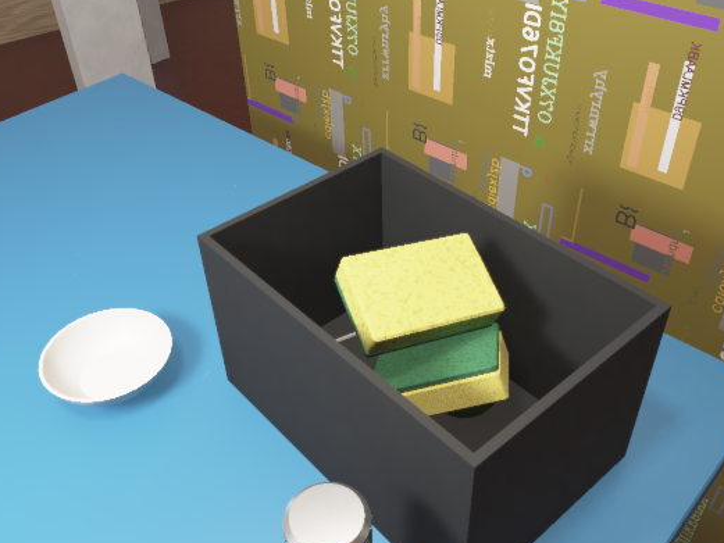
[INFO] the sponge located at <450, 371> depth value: 559 mm
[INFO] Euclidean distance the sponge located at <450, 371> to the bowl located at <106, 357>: 361 mm
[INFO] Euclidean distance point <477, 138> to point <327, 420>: 673 mm
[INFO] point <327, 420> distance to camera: 565 mm
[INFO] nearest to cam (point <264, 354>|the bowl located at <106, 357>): point <264, 354>
